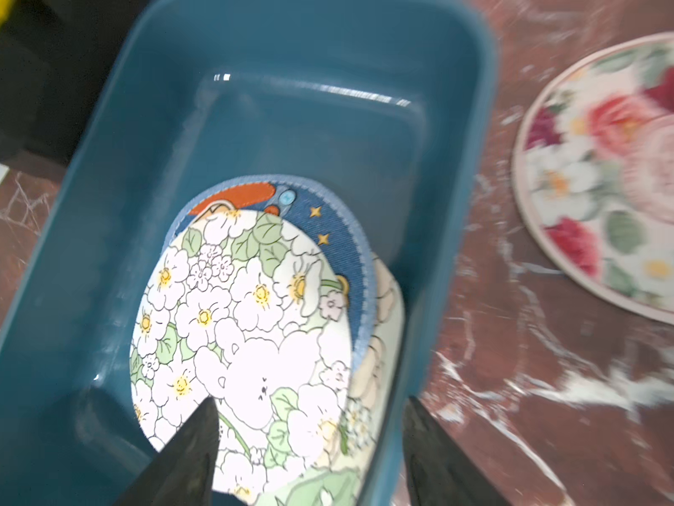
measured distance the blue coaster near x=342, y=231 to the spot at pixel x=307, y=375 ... 8.8 cm.
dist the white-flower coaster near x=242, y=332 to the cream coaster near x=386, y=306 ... 9.9 cm.
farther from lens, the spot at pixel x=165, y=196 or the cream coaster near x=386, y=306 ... The spot at pixel x=165, y=196.
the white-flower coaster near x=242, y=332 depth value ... 19.2 cm.
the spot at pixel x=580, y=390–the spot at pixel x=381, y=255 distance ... 13.5 cm.
